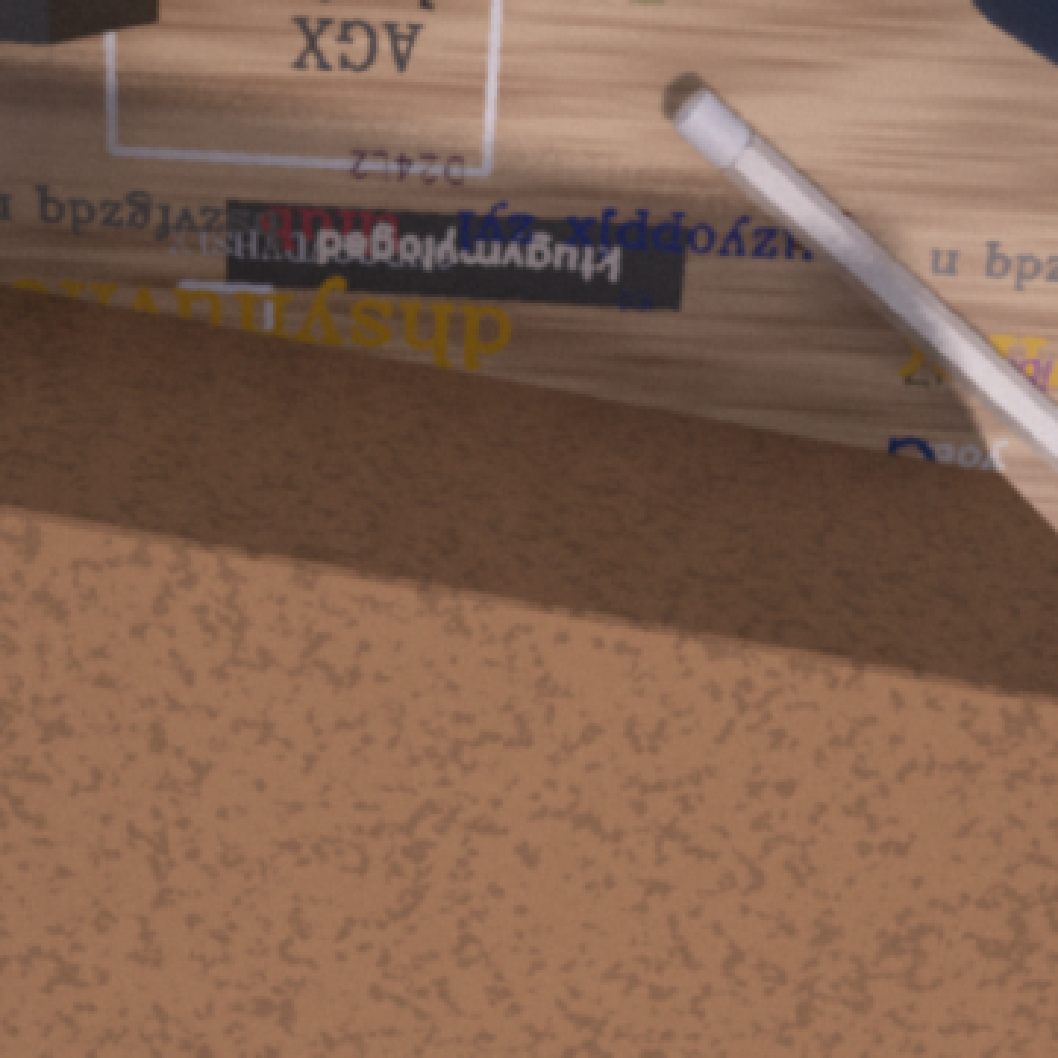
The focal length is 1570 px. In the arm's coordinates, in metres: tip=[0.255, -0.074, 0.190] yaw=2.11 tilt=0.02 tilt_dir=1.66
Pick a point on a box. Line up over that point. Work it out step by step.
Box: at (304, 709)
Where the gripper would land: (426, 277)
Gap right in the image ~ -0.011 m
Gap up in the image ~ -0.032 m
Image right, in the arm's axes = (cos(yaw), sin(yaw)) = (cos(2.11), sin(2.11)) = (-0.513, 0.858)
Image up, in the arm's axes = (-sin(yaw), cos(yaw)) = (-0.858, -0.513)
Move = gap right * image right + gap up * image up = -0.011 * (-0.513, 0.858) + (-0.032) * (-0.858, -0.513) = (0.033, 0.007) m
Goal = tip + move = (0.255, -0.074) + (0.033, 0.007) = (0.288, -0.067) m
Length of the move = sqrt(0.033**2 + 0.007**2) = 0.034 m
Lined up to begin with (within 0.02 m)? 0.034 >= 0.02, so no
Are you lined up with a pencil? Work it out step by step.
Pencil: at (906, 304)
Where the gripper would land: (426, 277)
Gap right in the image ~ 0.080 m
Gap up in the image ~ 0.000 m
Image right, in the arm's axes = (cos(yaw), sin(yaw)) = (cos(2.11), sin(2.11)) = (-0.513, 0.858)
Image up, in the arm's axes = (-sin(yaw), cos(yaw)) = (-0.858, -0.513)
Move = gap right * image right + gap up * image up = 0.080 * (-0.513, 0.858) + 0.000 * (-0.858, -0.513) = (-0.041, 0.069) m
Goal = tip + move = (0.255, -0.074) + (-0.041, 0.069) = (0.214, -0.005) m
Length of the move = sqrt((-0.041)**2 + 0.069**2) = 0.080 m
Lined up (within 0.02 m)? 0.080 >= 0.02, so no
